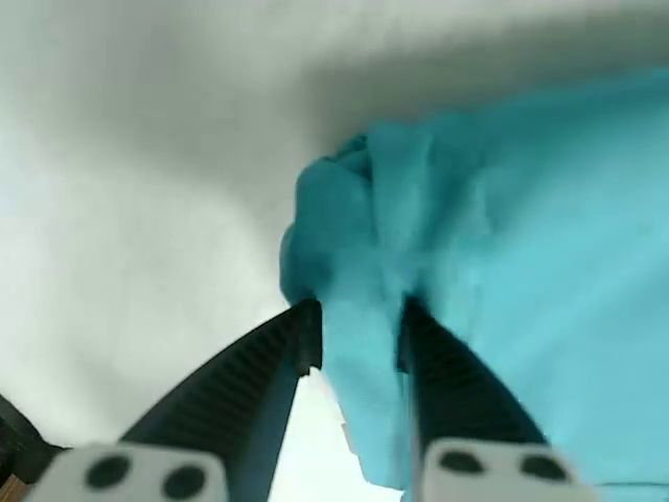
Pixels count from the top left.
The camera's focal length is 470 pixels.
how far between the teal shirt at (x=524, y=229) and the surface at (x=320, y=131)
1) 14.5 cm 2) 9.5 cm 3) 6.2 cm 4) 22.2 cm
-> 3
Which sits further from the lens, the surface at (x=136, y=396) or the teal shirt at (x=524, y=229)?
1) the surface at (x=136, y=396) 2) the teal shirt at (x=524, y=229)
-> 1
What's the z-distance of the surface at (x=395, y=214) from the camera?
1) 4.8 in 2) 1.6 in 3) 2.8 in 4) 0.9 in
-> 1
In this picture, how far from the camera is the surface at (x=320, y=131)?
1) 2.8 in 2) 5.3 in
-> 2
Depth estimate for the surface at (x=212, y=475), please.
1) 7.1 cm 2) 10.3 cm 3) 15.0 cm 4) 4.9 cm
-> 1
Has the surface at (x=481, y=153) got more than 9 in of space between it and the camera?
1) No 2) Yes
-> 1
